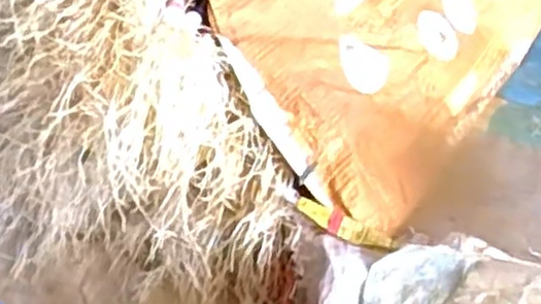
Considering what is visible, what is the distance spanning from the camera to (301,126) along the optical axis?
1.979ft

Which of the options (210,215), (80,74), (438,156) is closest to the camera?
(80,74)

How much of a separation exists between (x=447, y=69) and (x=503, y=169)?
11.1 centimetres

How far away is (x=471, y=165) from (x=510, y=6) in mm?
206

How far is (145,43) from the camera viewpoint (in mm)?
543

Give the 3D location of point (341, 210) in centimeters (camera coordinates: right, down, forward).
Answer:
(5.6, 4.6, 60.0)

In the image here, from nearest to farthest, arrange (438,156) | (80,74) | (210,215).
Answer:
(80,74) → (210,215) → (438,156)

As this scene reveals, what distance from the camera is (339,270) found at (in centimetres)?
57.3

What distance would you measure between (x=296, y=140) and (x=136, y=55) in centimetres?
14.1

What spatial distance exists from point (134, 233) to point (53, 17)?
19.7 cm

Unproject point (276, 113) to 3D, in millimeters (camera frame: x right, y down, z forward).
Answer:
(5, -30, 595)

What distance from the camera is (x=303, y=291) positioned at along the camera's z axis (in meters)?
0.580

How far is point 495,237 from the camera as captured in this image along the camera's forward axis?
0.652m

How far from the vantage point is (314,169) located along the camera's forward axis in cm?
60.1

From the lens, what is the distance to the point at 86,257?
681 millimetres

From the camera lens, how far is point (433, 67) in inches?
27.95

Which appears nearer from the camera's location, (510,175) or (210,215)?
(210,215)

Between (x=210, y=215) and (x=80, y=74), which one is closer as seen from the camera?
(x=80, y=74)

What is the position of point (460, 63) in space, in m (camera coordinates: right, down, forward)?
(0.188, -0.087, 0.738)

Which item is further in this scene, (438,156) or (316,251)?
(438,156)

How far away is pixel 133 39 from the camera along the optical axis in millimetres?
542

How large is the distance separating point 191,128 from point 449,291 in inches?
8.96

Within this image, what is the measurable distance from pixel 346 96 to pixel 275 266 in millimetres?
151
